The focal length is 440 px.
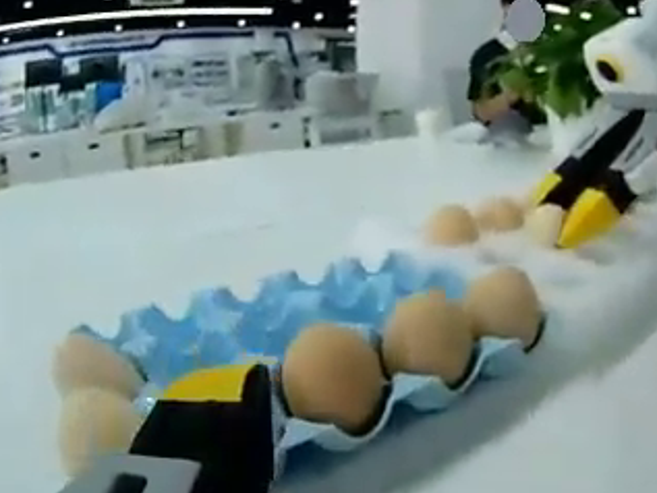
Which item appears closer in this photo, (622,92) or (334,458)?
(334,458)

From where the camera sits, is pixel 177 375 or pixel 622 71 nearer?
pixel 177 375

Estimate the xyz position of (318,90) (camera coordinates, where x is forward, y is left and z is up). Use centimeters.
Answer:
(294.9, 10.5, 106.7)

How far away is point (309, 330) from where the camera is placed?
0.181m

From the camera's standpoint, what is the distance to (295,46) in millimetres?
5614

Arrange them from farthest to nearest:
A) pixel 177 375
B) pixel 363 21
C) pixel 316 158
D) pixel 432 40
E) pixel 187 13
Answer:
pixel 187 13 > pixel 363 21 > pixel 432 40 > pixel 316 158 > pixel 177 375

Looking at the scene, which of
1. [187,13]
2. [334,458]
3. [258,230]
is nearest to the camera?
[334,458]

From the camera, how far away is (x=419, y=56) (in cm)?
316.5

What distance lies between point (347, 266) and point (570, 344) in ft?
0.502

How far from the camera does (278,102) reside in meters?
3.486

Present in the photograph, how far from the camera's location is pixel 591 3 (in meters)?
0.623

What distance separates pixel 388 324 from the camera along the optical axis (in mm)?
196

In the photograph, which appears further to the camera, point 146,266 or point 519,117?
point 519,117

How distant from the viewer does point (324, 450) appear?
18.4cm

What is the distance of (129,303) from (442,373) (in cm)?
26.5

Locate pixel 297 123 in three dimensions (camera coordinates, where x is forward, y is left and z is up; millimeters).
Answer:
(2888, 229, 804)

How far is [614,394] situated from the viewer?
176mm

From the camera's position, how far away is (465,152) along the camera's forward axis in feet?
3.053

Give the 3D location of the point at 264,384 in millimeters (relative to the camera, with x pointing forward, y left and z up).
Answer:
(107, 18, -34)

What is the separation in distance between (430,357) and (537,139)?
102.7 cm

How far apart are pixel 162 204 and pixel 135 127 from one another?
7.769 feet

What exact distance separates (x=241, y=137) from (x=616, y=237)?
2749 mm

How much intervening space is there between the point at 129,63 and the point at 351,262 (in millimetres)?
5953
